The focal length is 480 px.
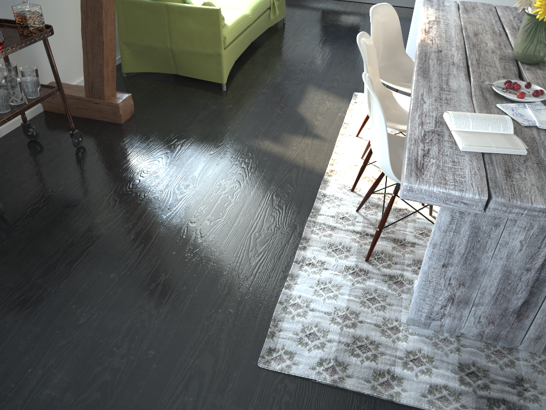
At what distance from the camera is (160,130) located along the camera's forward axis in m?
3.20

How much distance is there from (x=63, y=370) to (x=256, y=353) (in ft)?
2.26

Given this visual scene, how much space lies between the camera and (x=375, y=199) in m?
2.63

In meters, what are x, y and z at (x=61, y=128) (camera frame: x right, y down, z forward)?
(-1.39, -0.50, 3.16)

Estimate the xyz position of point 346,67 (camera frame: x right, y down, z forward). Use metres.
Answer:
(0.66, -1.24, 4.32)

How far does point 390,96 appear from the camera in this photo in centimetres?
271

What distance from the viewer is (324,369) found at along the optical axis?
1735 mm

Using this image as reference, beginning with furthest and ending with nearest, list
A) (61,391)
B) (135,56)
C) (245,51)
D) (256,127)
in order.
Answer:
(245,51) → (135,56) → (256,127) → (61,391)

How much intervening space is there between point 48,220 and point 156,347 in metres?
1.01

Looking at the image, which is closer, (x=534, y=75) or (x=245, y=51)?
(x=534, y=75)

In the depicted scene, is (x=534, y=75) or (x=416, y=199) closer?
(x=416, y=199)

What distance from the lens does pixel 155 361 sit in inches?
68.7

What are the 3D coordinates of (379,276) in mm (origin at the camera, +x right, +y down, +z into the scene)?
(473, 319, 2140)

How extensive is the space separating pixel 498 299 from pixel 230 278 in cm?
107

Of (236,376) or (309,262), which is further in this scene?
(309,262)

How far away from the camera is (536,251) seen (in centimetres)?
158

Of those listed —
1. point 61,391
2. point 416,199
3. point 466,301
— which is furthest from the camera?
point 466,301

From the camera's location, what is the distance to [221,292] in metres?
2.03

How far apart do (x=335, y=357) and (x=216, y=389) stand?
1.47 ft

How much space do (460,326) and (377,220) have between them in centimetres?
76

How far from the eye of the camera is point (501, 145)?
4.88 ft

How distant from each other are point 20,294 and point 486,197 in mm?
1800

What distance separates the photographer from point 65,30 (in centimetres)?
345
